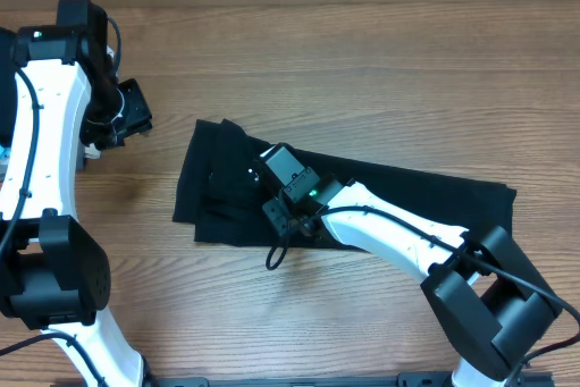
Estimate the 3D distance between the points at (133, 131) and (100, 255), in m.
0.259
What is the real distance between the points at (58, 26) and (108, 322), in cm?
33.4
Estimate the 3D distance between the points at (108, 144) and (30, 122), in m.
0.234
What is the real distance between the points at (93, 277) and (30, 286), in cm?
5.8
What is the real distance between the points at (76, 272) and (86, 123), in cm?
31.3
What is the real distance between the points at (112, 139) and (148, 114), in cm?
6.2
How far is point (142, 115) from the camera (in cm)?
71.5
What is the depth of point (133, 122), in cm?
71.3
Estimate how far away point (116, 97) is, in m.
0.675
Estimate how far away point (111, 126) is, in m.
0.705
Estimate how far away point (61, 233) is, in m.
0.443
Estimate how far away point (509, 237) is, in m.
0.470
